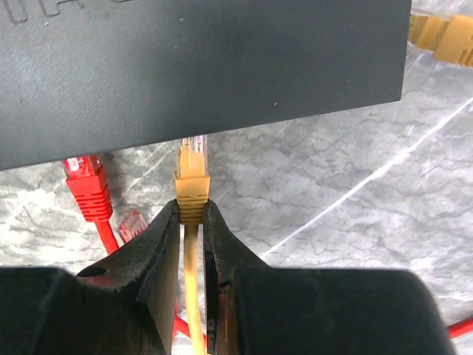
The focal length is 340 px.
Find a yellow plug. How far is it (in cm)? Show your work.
Pixel: (449, 38)
Edge pixels: (440, 60), (441, 18)
Apparent span = √((441 - 440)² + (60 - 18)²) = 42 px
Real span ≈ 1.2 cm
Depth = focal length · real span / apparent span = 340 · 1.2 / 42 = 9.7 cm
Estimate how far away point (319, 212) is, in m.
0.16
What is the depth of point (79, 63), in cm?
10.1
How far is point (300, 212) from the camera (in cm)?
16.3
